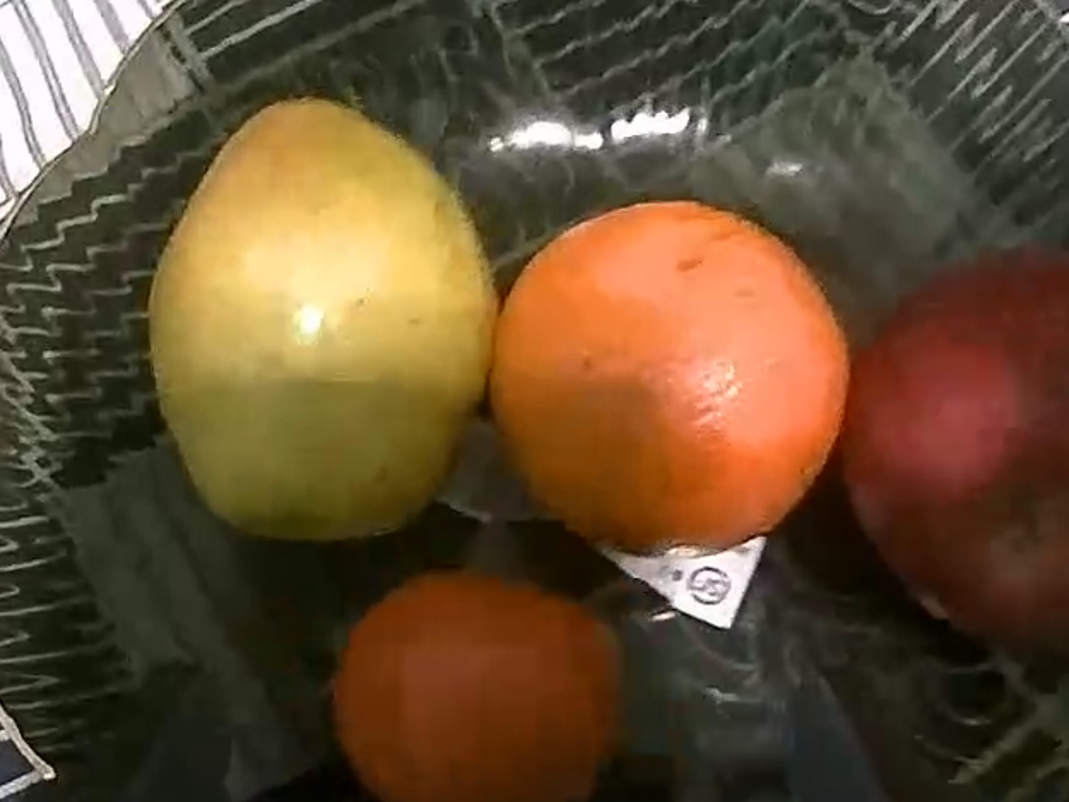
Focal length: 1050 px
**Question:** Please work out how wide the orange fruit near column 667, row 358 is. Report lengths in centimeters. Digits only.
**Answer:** 6

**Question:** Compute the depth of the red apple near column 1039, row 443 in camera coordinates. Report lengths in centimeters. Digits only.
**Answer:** 15

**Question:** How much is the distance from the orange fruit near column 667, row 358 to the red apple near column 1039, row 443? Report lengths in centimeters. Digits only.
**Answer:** 6

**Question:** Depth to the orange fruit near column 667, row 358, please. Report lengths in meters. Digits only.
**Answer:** 0.17

